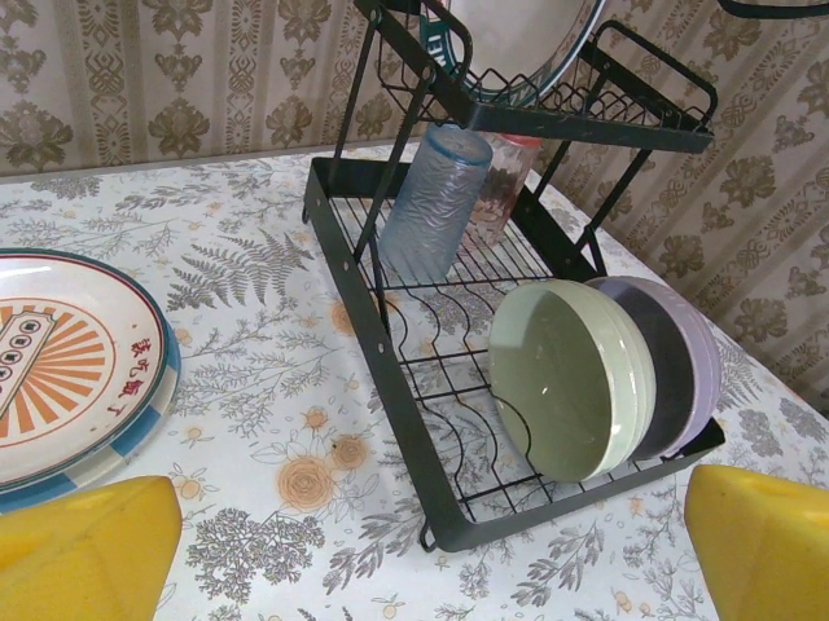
The remaining forward travel before the fingers are even with the dish rack seen at (421, 333) is 14.9 in.
